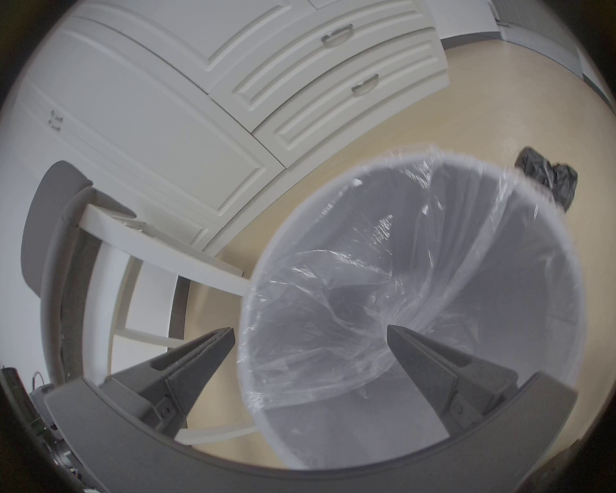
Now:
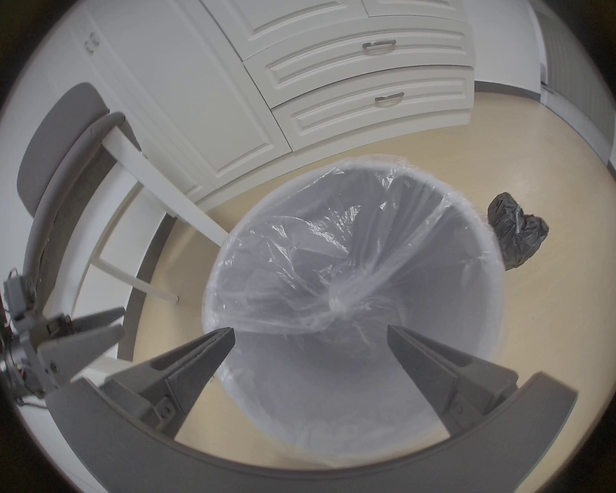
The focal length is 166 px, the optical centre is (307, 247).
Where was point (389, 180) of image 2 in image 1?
[427, 177]
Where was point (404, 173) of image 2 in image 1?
[442, 163]
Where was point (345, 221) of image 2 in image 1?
[378, 238]
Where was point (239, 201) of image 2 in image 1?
[248, 232]
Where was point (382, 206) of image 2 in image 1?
[425, 210]
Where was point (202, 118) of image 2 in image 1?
[187, 163]
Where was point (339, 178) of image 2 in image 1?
[358, 190]
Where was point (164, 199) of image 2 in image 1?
[165, 266]
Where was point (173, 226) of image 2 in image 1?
hidden
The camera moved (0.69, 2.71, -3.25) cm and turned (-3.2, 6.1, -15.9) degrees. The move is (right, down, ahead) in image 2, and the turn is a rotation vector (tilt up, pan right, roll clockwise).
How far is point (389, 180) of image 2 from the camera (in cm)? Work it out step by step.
In image 1: (427, 177)
Lens distortion: too large to triangulate
Depth by eye ~ 13.0 cm
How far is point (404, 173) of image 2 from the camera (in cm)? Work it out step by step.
In image 1: (442, 163)
Lens distortion: too large to triangulate
Depth by eye ~ 12.1 cm
